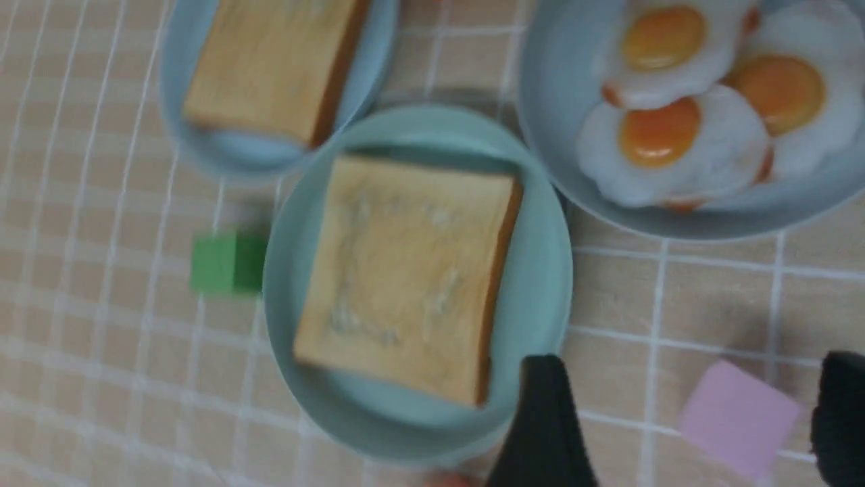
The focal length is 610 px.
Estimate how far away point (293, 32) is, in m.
0.397
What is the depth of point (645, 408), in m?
0.289
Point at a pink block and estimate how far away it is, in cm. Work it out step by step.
Location: (737, 420)
Endpoints: (716, 458), (761, 382)
Size in pixels = sqrt((761 - 716)**2 + (458 - 382)**2) = 88 px
True size ~ 3.5 cm
Depth = focal length * true size / size in pixels = 610 * 3.5 / 88 = 24.3 cm
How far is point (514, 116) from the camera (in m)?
0.344
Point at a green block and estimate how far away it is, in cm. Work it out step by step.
Location: (226, 272)
Endpoints: (191, 261), (263, 266)
Size in pixels = sqrt((263 - 191)**2 + (266 - 261)**2) = 72 px
True size ~ 4.5 cm
Depth = focal length * true size / size in pixels = 610 * 4.5 / 72 = 38.1 cm
